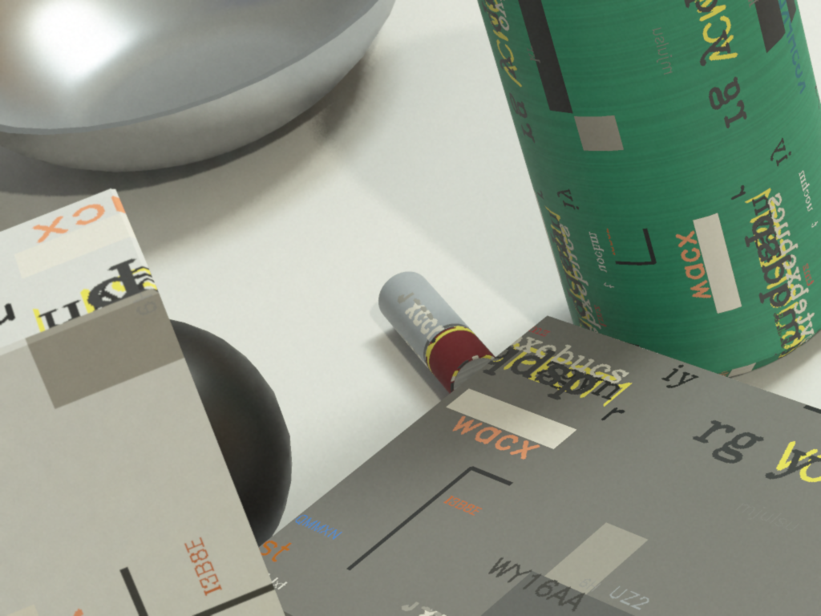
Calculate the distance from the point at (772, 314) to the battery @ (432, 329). 8.8 centimeters.
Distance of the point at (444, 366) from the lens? 68.4 centimeters.
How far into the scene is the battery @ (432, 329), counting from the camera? 69.5 centimeters.
